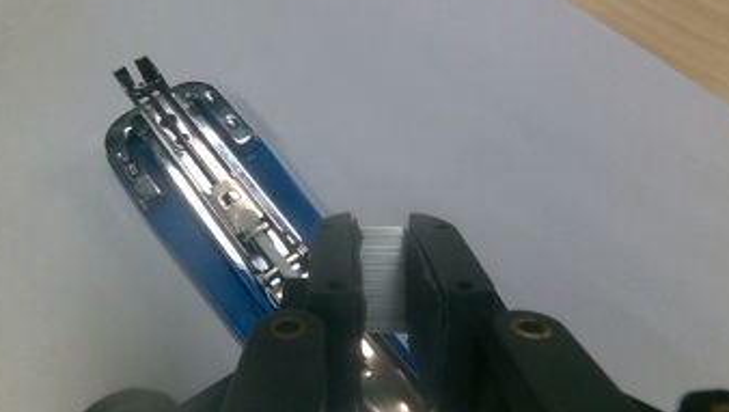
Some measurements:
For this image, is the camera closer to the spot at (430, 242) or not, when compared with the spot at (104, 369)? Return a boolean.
True
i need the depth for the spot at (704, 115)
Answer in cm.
~21.5 centimeters
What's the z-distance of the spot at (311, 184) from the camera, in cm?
~19.8 centimeters
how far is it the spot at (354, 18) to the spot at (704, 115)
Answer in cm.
~16.8 centimeters
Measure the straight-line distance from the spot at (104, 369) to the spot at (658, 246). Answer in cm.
~21.1 centimeters
